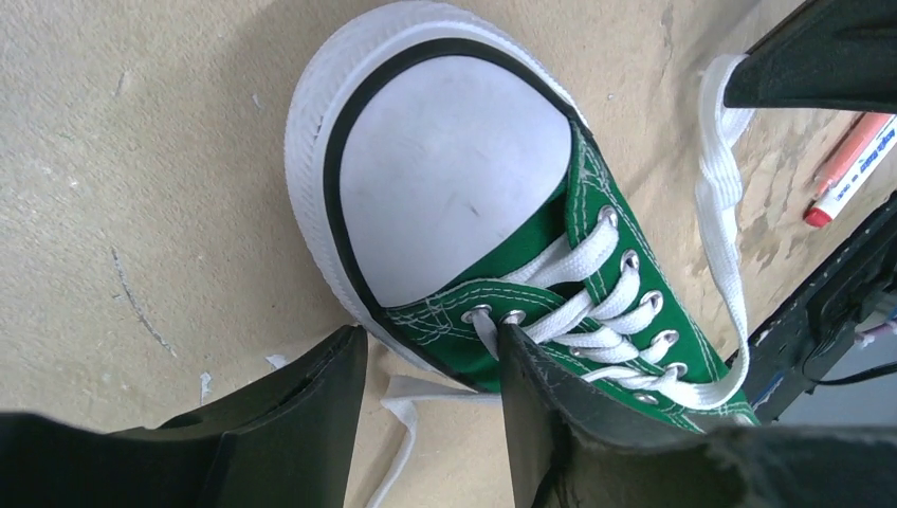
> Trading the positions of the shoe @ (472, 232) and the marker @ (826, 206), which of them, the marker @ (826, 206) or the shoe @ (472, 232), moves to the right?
the shoe
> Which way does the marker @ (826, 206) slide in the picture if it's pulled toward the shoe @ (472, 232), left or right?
left
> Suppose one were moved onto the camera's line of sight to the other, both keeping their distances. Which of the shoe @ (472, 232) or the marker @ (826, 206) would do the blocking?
the shoe
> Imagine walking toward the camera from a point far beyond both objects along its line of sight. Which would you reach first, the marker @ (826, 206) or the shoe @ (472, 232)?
the marker
